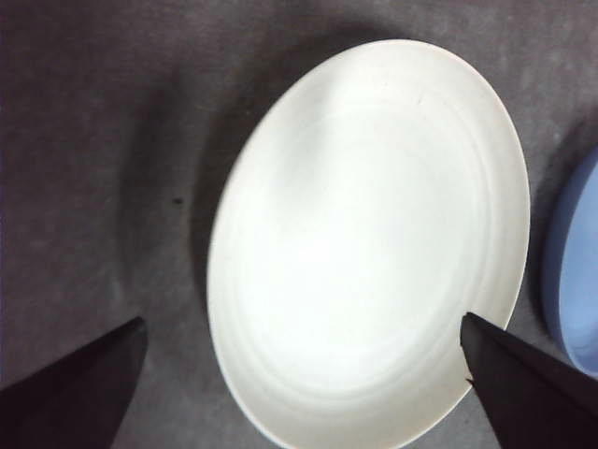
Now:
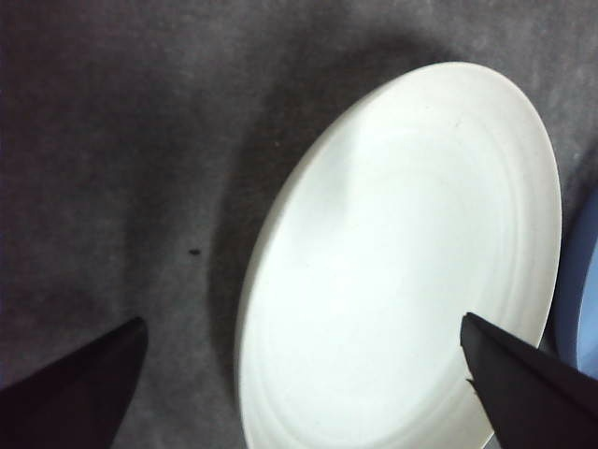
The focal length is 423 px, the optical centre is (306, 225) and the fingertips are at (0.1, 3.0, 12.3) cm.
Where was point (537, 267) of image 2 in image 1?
[510, 238]
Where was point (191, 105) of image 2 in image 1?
[171, 78]
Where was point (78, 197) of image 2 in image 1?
[81, 150]
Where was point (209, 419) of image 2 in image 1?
[194, 348]
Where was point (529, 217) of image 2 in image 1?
[499, 189]
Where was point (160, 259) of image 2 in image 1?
[148, 205]
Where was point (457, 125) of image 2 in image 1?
[419, 102]
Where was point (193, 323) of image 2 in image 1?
[178, 261]
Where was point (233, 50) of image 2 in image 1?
[206, 34]
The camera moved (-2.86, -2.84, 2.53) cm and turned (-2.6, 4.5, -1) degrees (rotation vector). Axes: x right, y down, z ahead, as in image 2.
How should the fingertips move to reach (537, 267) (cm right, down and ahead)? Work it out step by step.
In image 1: (510, 238)
Lens distortion: small
With the camera's turn undone = (510, 238) rotated by (2.6, -4.5, 1) degrees = (470, 222)
Shift in x = 470 - 537 = -67 px
Pixels from centre = 470 - 306 = 164 px
Depth = (focal length · move right - pixels from centre · move ahead) / shift = (423 · (-2.86) - 164 · 2.53) / (-67) = (-1209.78 - 414.92) / (-67) = -1624.7 / (-67) = 24.2 cm
Right of the camera = (x - centre x) · depth / focal length = (537 - 306) · 24.2 / 423 = 13.2 cm
Down from the camera = (y - centre y) · depth / focal length = (267 - 225) · 24.2 / 423 = 2.4 cm
Offset = (right, down, depth) - fingertips = (13.2, 2.4, 24.2) - (0.1, 3.0, 12.3) = (13.1, -0.6, 11.9) cm
If I closed now, would that point be between the fingertips? no
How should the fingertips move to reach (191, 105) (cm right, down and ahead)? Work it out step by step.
In image 1: (171, 78)
Lens distortion: small
With the camera's turn undone = (171, 78) rotated by (2.6, -4.5, 1) degrees = (134, 49)
Shift in x = 134 - 191 = -57 px
Pixels from centre = 134 - 306 = -172 px
Depth = (focal length · move right - pixels from centre · move ahead) / shift = (423 · (-2.86) - (-172) · 2.53) / (-57) = (-1209.78 - (-435.16)) / (-57) = -774.62 / (-57) = 13.6 cm
Right of the camera = (x - centre x) · depth / focal length = (191 - 306) · 13.6 / 423 = -3.7 cm
Down from the camera = (y - centre y) · depth / focal length = (105 - 225) · 13.6 / 423 = -3.9 cm
Offset = (right, down, depth) - fingertips = (-3.7, -3.9, 13.6) - (0.1, 3.0, 12.3) = (-3.8, -6.9, 1.3) cm
If I closed now, would that point be between the fingertips? no
